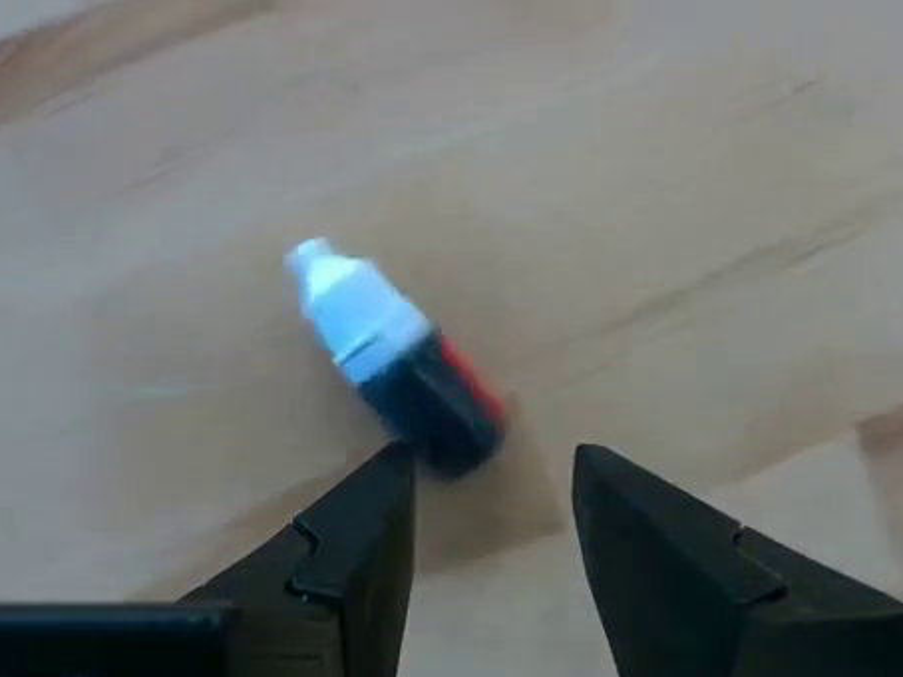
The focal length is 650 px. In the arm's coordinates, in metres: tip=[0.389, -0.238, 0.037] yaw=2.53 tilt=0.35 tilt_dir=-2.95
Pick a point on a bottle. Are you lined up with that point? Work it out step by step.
Bottle: at (412, 377)
Spot straight below the gripper: (483, 458)
Offset right in the image ≈ -0.014 m
Offset up in the image ≈ 0.016 m
Image right, in the arm's axes = (cos(yaw), sin(yaw)) = (cos(2.53), sin(2.53)) = (-0.819, 0.574)
Image up, in the arm's axes = (-sin(yaw), cos(yaw)) = (-0.574, -0.819)
Move = offset right * image right + offset up * image up = -0.014 * (-0.819, 0.574) + 0.016 * (-0.574, -0.819) = (0.002, -0.021) m
New position = tip + move = (0.389, -0.238) + (0.002, -0.021) = (0.391, -0.259) m
Distance to move = sqrt(0.002^2 + (-0.021)^2) = 0.021 m
Lined up (within 0.02 m)? 0.021 >= 0.02, so no
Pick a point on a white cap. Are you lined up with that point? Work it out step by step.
White cap: at (368, 325)
Spot straight below the gripper: (483, 458)
Offset right in the image ≈ -0.021 m
Offset up in the image ≈ 0.025 m
Image right, in the arm's axes = (cos(yaw), sin(yaw)) = (cos(2.53), sin(2.53)) = (-0.819, 0.574)
Image up, in the arm's axes = (-sin(yaw), cos(yaw)) = (-0.574, -0.819)
Move = offset right * image right + offset up * image up = -0.021 * (-0.819, 0.574) + 0.025 * (-0.574, -0.819) = (0.003, -0.033) m
New position = tip + move = (0.389, -0.238) + (0.003, -0.033) = (0.392, -0.271) m
Distance to move = sqrt(0.003^2 + (-0.033)^2) = 0.033 m
Lined up (within 0.02 m)? 0.033 >= 0.02, so no
